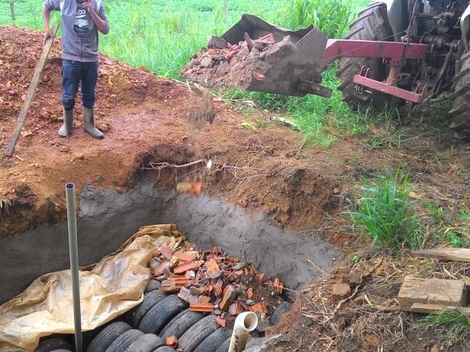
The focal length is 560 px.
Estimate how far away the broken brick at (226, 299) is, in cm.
441.8
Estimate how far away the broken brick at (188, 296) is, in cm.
455.1
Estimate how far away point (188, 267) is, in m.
4.86
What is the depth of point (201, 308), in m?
4.45
